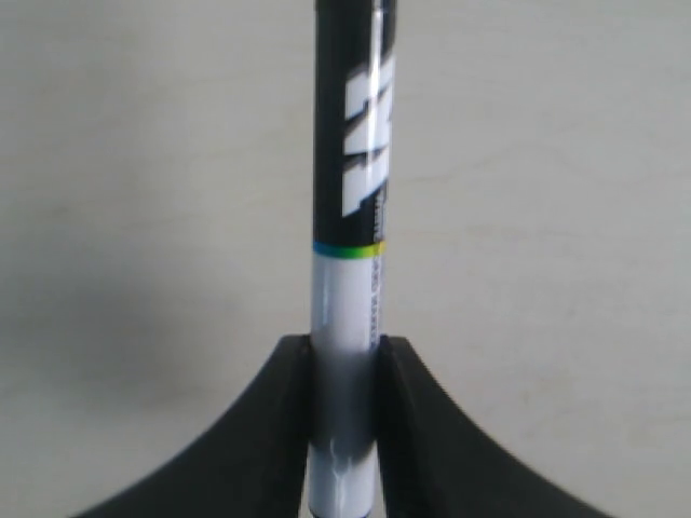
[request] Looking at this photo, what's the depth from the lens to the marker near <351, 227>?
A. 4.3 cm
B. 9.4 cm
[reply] B.
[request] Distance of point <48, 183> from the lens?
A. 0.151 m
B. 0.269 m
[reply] A.
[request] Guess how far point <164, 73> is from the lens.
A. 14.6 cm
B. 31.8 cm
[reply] A.
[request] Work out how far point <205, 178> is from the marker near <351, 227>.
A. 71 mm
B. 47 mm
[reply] A.
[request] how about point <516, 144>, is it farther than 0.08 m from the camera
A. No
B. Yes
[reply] B.
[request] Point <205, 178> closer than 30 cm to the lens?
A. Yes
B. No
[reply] A.
